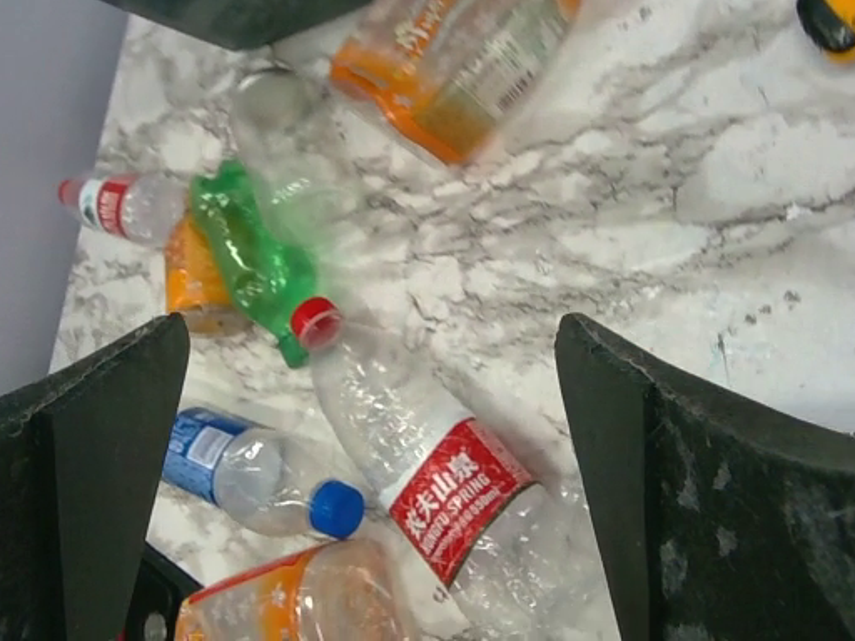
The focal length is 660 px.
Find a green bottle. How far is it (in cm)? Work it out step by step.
Location: (268, 274)
Edge pixels: (227, 287), (285, 244)
Size in pixels = √((285 − 227)² + (287 − 244)²) = 72 px
Physical size ≈ 5.1 cm
Depth = focal length × physical size / size in pixels = 660 × 5.1 / 72 = 46.7 cm
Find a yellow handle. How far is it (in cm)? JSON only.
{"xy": [844, 7], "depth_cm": 26.5}
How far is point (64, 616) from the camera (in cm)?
9.5
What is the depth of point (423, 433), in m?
0.336
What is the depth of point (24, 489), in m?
0.086
